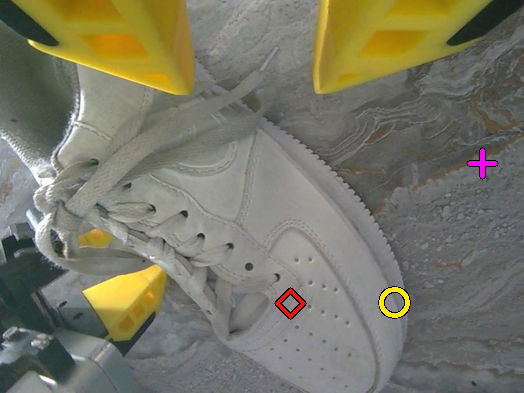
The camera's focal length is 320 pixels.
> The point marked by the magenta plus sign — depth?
Somewhere near 16.5 centimetres.
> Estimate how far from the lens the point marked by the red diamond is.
14.5 centimetres.
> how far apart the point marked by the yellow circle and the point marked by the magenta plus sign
The distance is about 8.5 centimetres.
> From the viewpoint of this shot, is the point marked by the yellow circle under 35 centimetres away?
Yes.
